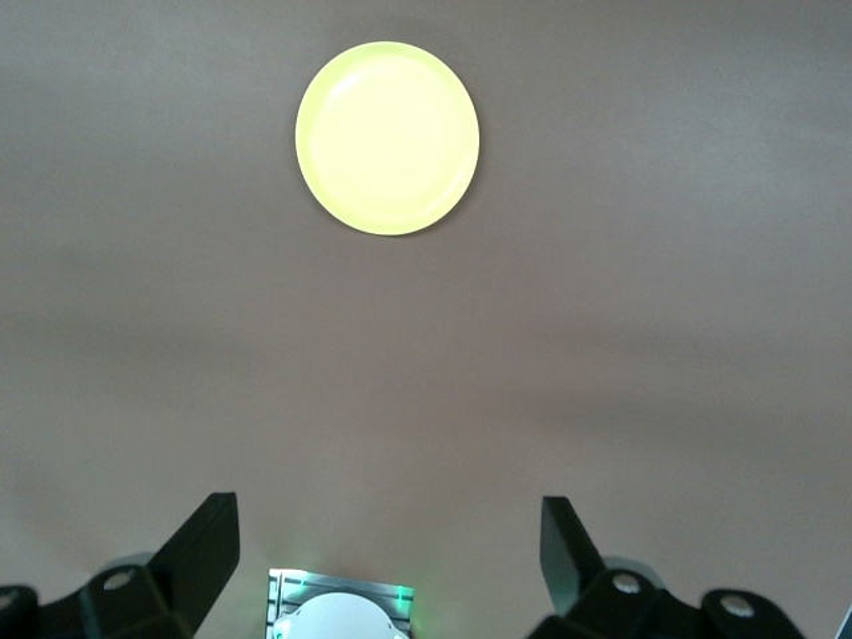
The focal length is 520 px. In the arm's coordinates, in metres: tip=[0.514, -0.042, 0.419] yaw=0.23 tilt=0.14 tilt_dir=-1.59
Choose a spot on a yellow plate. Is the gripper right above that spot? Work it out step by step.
Yellow plate: pixel (386, 123)
Going straight down, the gripper lands at: (428, 279)
Error right in the image ≈ -0.041 m
Error up in the image ≈ 0.165 m
Image right, in the arm's axes = (cos(yaw), sin(yaw)) = (cos(0.23), sin(0.23)) = (0.974, 0.228)
Image up, in the arm's axes = (-sin(yaw), cos(yaw)) = (-0.228, 0.974)
Move = error right × image right + error up × image up = -0.041 × (0.974, 0.228) + 0.165 × (-0.228, 0.974) = (-0.078, 0.151) m
New position = tip + move = (0.514, -0.042) + (-0.078, 0.151) = (0.436, 0.109) m
Length of the move = √((-0.078)² + 0.151²) = 0.170 m
Lined up (within 0.02 m)? 0.170 ≥ 0.02, so no
